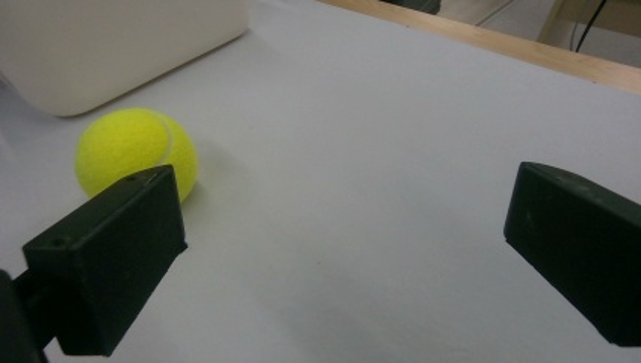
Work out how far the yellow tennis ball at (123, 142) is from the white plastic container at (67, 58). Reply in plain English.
Straight-line distance, the yellow tennis ball at (123, 142) to the white plastic container at (67, 58): 14.8 centimetres.
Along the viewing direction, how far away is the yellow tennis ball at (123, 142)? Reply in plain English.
The range from the camera to the yellow tennis ball at (123, 142) is 17.4 centimetres.
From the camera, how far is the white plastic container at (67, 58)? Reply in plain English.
From the viewpoint of this photo, the white plastic container at (67, 58) is 25.8 centimetres away.
